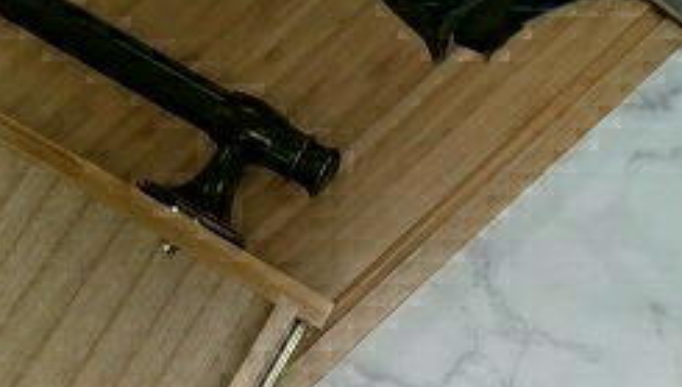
1. How far away from the viewer does the point at (157, 34) sit?
44.8cm.
2. What's the z-distance of the point at (524, 352) from the camera?
44.3cm.
3. Quick one: depth of the point at (290, 215)?
43.6cm.
4. What's the z-distance of the point at (435, 335) from the camera?
44.4cm.
5. From this vantage point, how far off is the point at (605, 98)?
44.2cm.
6. What depth would a depth sensor at the camera report for the point at (182, 302)?
42.9cm.
7. At what distance from the camera does the point at (505, 332) appear?
44.4cm.
